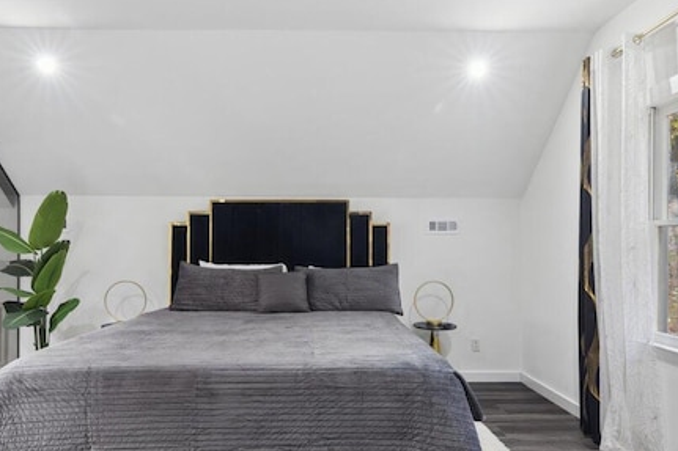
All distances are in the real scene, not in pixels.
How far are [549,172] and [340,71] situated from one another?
1.81 meters

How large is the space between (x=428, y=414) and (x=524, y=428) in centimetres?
179

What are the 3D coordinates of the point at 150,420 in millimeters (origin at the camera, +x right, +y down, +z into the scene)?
(-708, 731, 1978)

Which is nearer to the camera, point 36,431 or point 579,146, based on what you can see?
point 36,431

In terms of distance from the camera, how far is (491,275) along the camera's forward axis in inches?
191

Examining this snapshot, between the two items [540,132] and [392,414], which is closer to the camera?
[392,414]

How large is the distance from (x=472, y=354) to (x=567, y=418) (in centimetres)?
117

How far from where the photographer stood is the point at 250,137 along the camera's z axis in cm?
438

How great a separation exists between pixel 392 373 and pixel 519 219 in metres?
3.20

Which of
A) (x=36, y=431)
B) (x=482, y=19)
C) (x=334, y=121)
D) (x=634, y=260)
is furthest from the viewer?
(x=334, y=121)

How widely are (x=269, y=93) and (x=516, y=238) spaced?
98.2 inches

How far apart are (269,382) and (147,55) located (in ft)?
9.11

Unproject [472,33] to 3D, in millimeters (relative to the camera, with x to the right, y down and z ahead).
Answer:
(904, -1301, 3805)

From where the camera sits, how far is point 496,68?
403 centimetres

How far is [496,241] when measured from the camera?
4.87 m

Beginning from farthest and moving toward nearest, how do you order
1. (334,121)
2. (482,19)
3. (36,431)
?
(334,121)
(482,19)
(36,431)

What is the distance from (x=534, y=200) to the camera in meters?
4.61

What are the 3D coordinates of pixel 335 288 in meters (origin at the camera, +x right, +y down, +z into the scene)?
(-0.03, 0.48, 4.08)

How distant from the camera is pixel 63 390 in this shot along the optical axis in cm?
199

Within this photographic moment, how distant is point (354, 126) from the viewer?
14.3 ft

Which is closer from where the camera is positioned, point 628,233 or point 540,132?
point 628,233

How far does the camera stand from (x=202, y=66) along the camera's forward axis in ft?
12.9

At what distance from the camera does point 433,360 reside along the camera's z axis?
2.20m
